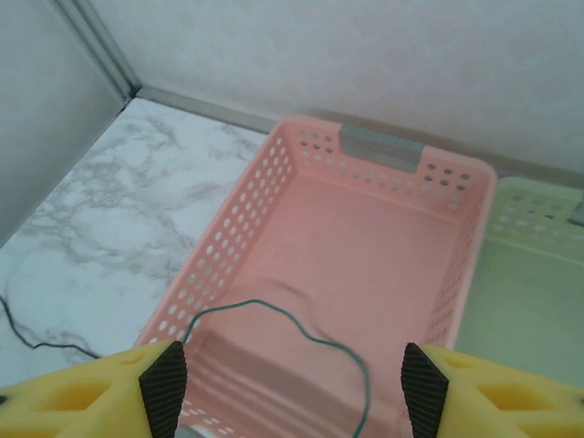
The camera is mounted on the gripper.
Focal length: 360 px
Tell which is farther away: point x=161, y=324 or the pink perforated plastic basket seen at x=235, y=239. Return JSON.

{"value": "pink perforated plastic basket seen at x=235, y=239"}

